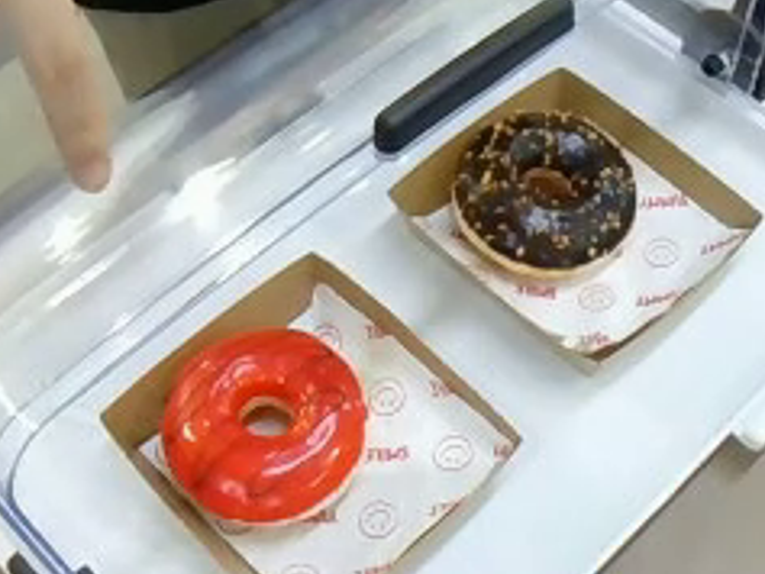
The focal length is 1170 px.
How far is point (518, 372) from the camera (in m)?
0.56
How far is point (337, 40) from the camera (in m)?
0.41
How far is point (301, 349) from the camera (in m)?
0.51
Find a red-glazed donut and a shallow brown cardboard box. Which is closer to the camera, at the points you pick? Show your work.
Red-glazed donut: pixel (240, 472), depth ≈ 48.1 cm
Shallow brown cardboard box: pixel (282, 295), depth ≈ 54.0 cm
Comparison: 48.1 < 54.0
Closer: red-glazed donut
